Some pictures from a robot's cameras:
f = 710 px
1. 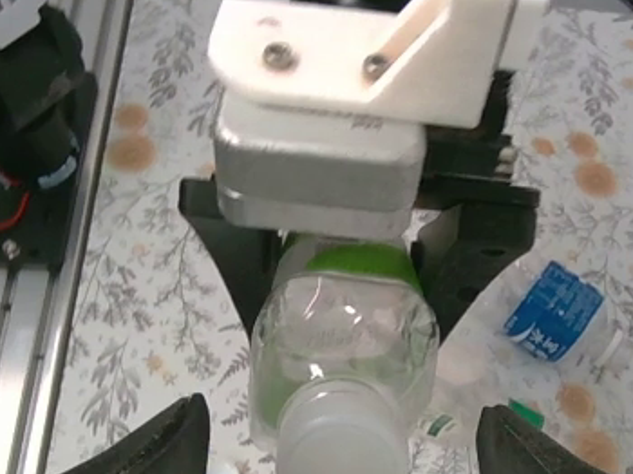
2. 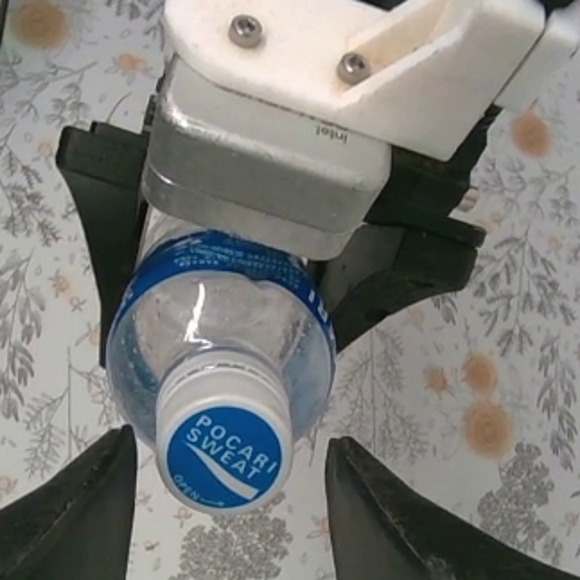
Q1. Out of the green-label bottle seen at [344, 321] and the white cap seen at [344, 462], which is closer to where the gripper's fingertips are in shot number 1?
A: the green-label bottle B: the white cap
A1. B

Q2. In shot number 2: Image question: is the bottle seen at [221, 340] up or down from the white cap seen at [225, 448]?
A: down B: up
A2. B

